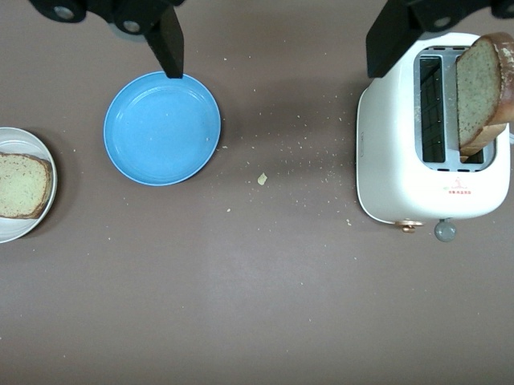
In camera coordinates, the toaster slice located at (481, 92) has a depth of 314mm.
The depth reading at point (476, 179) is 341mm.
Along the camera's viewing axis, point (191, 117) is 535mm out.
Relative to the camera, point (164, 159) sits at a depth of 526mm.
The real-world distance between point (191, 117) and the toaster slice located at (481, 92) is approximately 405mm.
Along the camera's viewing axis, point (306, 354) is 479mm out.
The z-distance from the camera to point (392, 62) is 131mm.
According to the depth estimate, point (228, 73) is 548mm from the camera.
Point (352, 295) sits 487mm from the camera.
